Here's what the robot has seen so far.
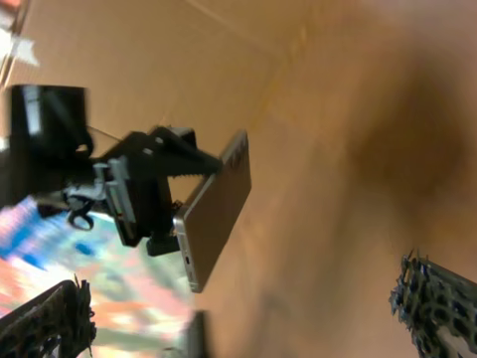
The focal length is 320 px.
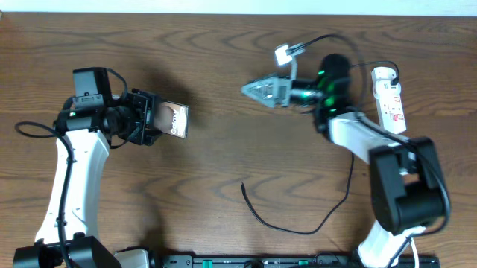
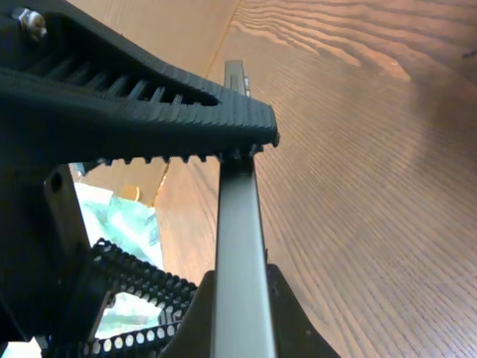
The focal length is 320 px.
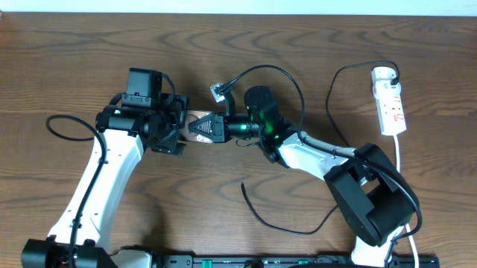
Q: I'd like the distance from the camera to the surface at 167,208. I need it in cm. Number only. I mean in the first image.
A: 33.7
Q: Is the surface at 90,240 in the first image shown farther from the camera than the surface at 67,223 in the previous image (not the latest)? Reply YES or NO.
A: YES
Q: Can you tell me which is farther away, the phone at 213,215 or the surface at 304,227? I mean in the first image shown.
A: surface at 304,227
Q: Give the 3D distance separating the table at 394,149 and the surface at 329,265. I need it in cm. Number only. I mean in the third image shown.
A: 9.9
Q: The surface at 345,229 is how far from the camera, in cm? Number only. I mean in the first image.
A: 36.9
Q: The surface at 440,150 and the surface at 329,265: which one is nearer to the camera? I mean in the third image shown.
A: surface at 440,150
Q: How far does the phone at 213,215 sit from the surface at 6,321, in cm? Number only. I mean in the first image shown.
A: 20.1
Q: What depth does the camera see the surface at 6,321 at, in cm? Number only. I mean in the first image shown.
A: 6.9
